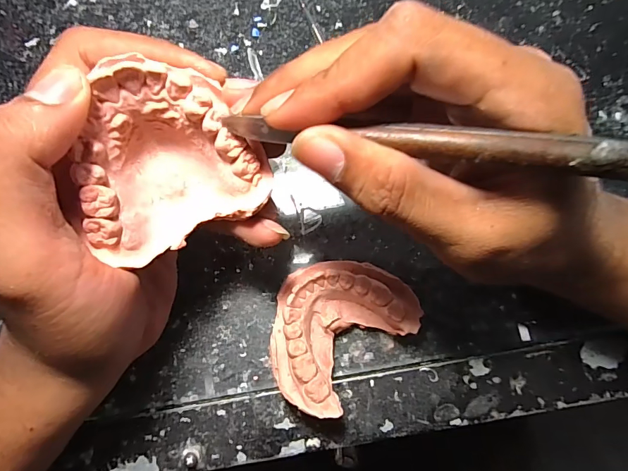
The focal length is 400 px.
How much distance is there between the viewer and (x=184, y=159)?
154 millimetres

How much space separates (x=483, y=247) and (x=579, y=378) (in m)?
0.140

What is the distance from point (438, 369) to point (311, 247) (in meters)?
0.094

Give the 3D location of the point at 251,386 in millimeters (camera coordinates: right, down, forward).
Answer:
(-33, 80, 211)

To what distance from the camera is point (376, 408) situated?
0.207 m

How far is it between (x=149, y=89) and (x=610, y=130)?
0.259m

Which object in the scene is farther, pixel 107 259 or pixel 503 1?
pixel 503 1

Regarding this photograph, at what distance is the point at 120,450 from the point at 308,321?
118 millimetres

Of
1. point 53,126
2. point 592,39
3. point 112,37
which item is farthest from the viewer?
point 592,39

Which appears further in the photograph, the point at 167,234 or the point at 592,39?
the point at 592,39

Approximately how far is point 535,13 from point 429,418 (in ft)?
0.853

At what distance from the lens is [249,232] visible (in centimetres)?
16.0

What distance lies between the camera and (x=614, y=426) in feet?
2.912

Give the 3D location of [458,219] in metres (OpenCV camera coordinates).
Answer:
(0.045, -0.005, 0.123)

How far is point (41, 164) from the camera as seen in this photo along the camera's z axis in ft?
0.353

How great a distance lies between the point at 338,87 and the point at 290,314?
0.113 metres

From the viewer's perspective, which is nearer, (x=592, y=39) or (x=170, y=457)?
(x=170, y=457)

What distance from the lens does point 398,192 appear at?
0.383 ft

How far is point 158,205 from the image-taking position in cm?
15.6

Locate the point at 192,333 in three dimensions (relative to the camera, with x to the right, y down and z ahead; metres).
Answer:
(-0.066, 0.053, 0.214)

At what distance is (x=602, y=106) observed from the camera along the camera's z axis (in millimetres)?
243

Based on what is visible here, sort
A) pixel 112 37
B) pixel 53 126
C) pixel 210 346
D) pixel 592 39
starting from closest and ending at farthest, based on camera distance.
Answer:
pixel 53 126, pixel 112 37, pixel 210 346, pixel 592 39

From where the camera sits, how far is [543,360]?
21.0 cm
